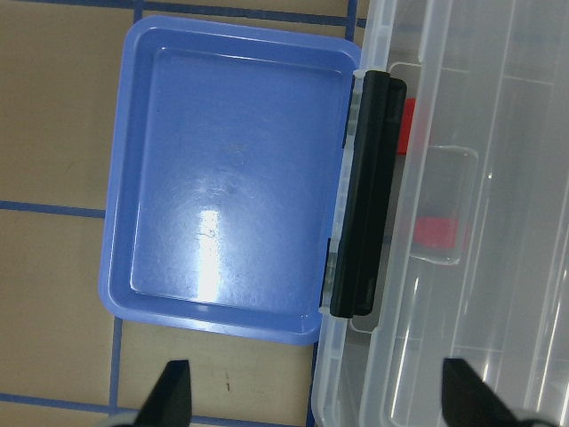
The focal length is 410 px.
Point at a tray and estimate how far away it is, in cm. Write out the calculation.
Location: (227, 223)
Endpoints: (201, 330), (245, 26)
Size in pixels = sqrt((245 - 201)^2 + (330 - 26)^2) = 307 px
Actual size: about 33.4 cm
Depth = focal length * actual size / size in pixels = 410 * 33.4 / 307 = 44.6 cm
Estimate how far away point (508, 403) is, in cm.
33.4
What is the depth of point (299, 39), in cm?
43.4
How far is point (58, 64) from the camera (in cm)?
46.9
